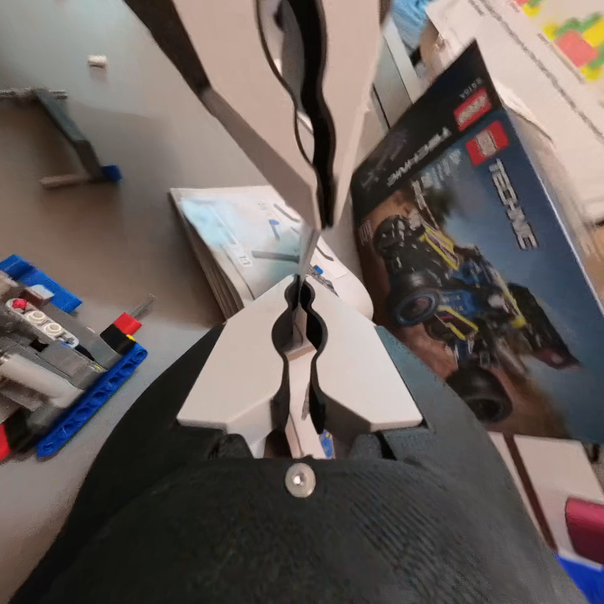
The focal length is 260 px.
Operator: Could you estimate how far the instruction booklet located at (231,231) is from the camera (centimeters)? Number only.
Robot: 18.6
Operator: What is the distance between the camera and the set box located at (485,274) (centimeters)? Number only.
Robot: 16.3
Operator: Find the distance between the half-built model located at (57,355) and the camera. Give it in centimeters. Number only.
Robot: 10.6
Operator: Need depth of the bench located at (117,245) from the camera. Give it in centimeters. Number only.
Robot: 16.0
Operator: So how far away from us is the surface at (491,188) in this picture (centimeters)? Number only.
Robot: 16.1
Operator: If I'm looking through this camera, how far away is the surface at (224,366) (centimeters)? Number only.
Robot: 7.8
